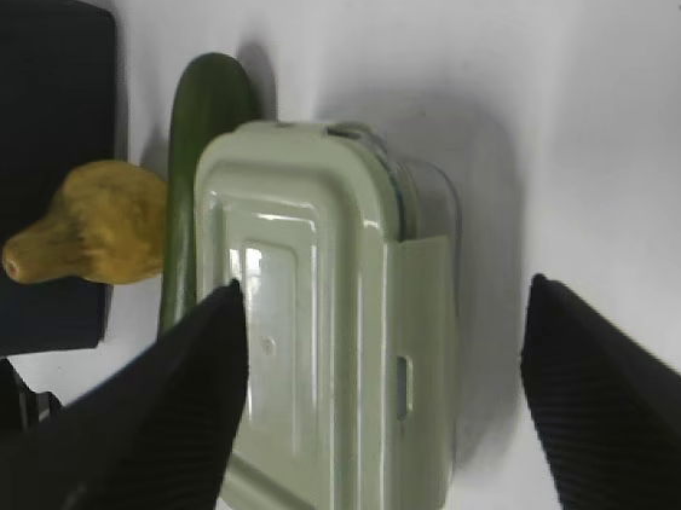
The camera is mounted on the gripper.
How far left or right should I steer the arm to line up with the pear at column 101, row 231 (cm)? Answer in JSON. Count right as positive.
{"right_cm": -13.9}
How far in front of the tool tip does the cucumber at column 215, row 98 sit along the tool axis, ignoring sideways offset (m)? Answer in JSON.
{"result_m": 0.159}
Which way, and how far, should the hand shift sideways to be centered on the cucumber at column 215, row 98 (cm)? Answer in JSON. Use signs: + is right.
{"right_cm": -7.1}
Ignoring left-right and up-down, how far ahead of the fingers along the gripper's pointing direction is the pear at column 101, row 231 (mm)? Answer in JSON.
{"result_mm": 170}
